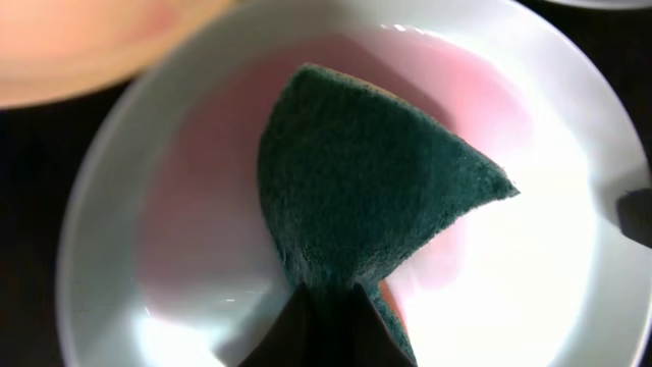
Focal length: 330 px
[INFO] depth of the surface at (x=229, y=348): 12.1 centimetres
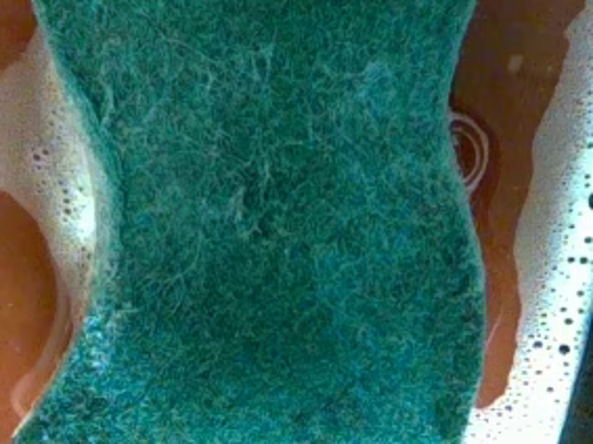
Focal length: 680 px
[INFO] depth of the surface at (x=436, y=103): 9.4 centimetres
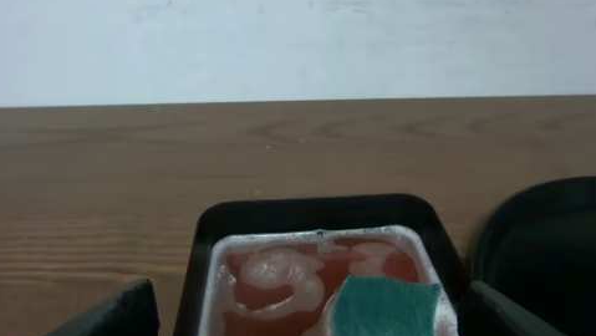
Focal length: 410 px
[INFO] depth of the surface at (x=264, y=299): 28.8 centimetres
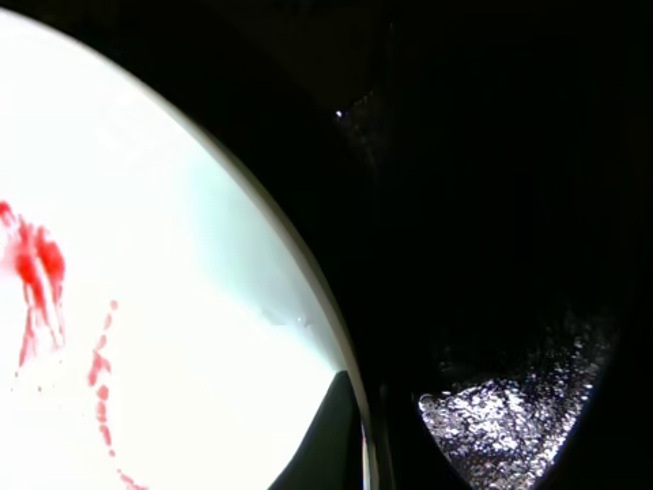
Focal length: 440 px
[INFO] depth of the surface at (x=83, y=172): 10.6 centimetres
